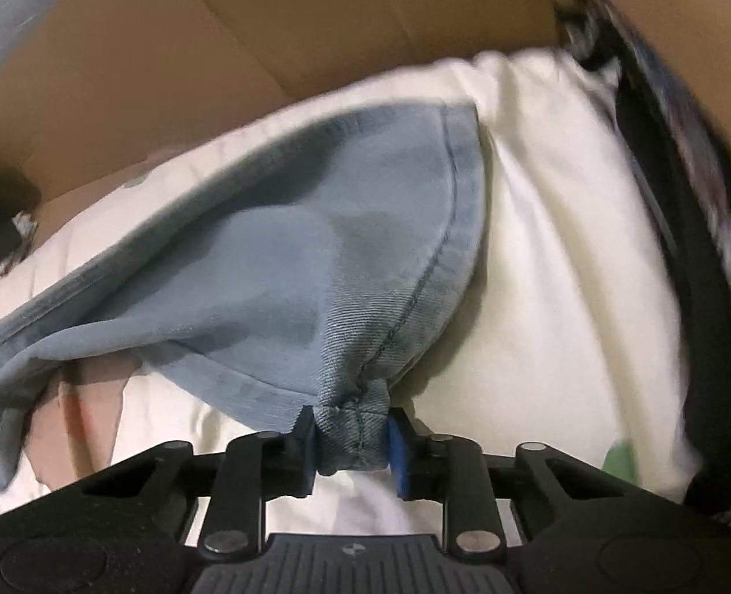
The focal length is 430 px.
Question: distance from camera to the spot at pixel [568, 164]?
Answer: It's roughly 18.7 cm from the lens.

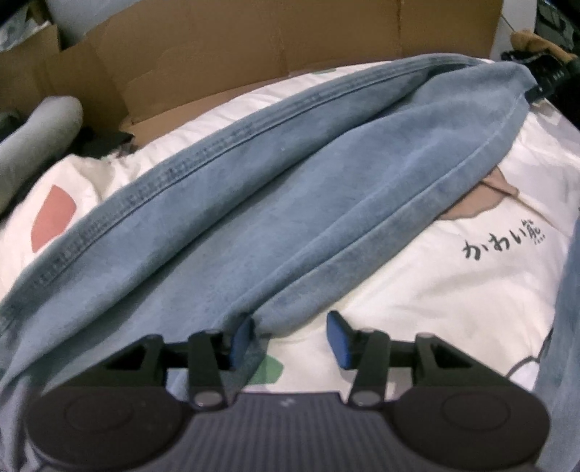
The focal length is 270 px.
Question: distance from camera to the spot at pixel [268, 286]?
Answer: It's roughly 14.8 cm from the lens.

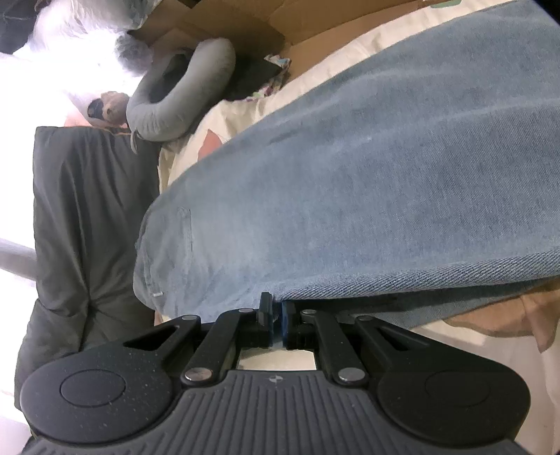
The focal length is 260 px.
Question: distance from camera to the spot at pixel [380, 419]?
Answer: It's roughly 4.2 cm from the lens.

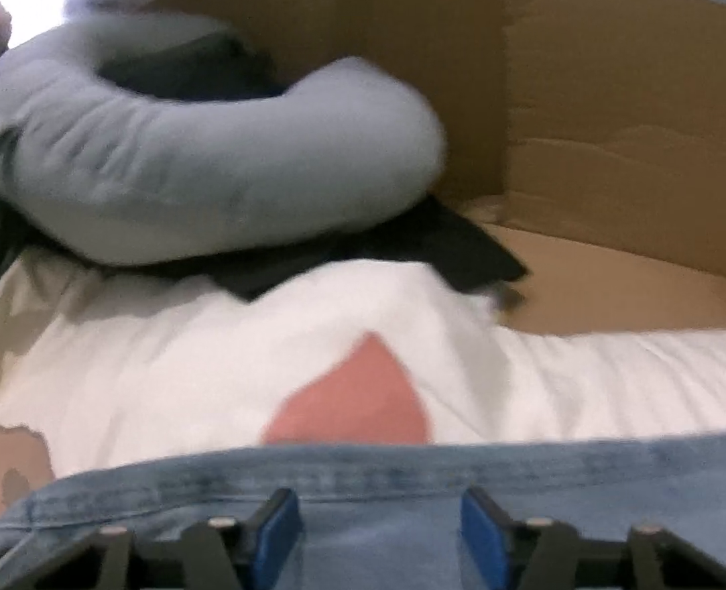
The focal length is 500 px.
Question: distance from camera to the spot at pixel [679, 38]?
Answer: It's roughly 23.8 cm from the lens.

